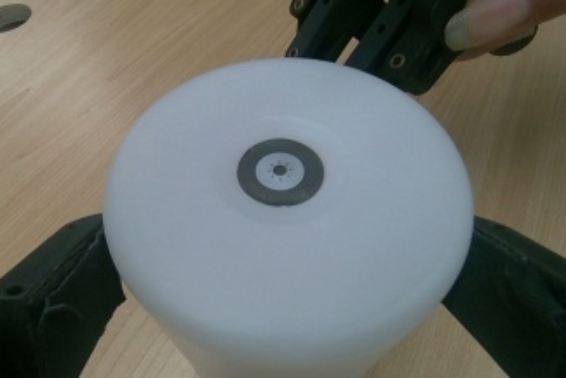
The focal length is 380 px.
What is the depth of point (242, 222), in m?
0.067
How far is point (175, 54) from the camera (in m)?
0.308
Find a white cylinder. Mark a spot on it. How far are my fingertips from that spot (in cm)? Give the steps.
Where the fingertips would meet: at (269, 234), depth ≈ 11.4 cm
White cylinder: at (289, 209), depth ≈ 6.8 cm
Forward = object depth - fingertip depth = 6.8 - 11.4 = -4.6 cm
Right of the fingertips ≈ 0.0 cm
Down from the fingertips ≈ -0.7 cm
Straight-line distance = sqrt(forward^2 + right^2 + down^2) = sqrt((-4.6)^2 + 0.0^2 + (-0.7)^2) = 4.7 cm
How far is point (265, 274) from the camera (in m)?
0.062
